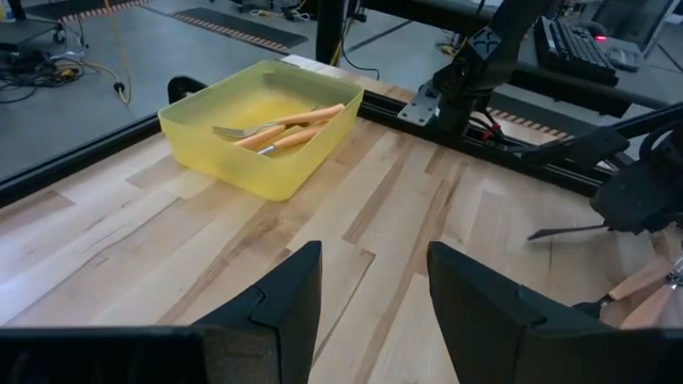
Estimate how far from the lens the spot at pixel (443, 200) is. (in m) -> The depth is 0.46 m.
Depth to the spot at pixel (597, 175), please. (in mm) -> Roughly 534 mm.
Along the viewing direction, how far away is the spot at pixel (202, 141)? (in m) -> The spot at pixel (202, 141) sits about 0.40 m away.
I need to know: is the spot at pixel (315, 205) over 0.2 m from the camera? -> Yes.
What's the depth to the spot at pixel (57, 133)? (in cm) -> Around 188 cm.
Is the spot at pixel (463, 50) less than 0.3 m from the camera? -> No.
